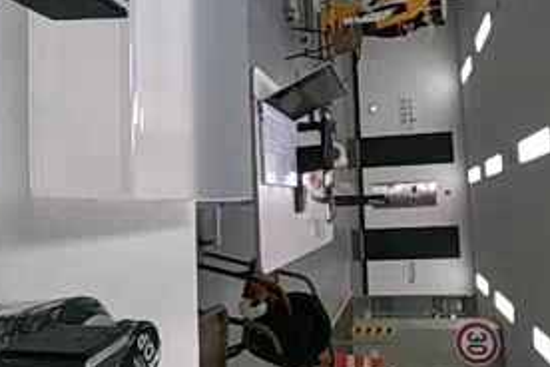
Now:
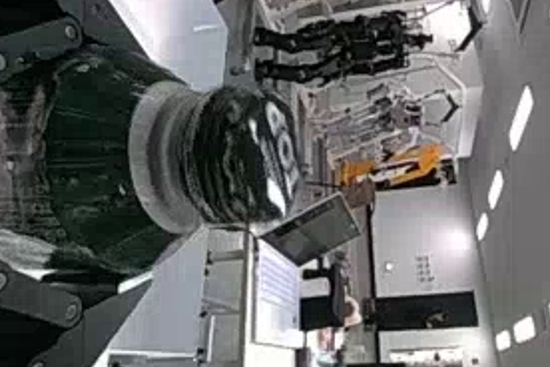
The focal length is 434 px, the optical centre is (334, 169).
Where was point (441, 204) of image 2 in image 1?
[427, 48]
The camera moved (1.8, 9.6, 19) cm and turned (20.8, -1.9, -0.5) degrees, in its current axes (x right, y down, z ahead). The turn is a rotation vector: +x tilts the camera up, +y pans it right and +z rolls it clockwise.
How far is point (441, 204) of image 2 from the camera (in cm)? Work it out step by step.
In image 1: (427, 48)
Lens distortion: small
Without the rotation = (427, 48) rotated by (-20.8, 1.9, 0.5) degrees = (439, 209)
Disparity in y = 209 - 204 = 5 px, too small to triangulate
Depth by eye ≈ 788.8 cm
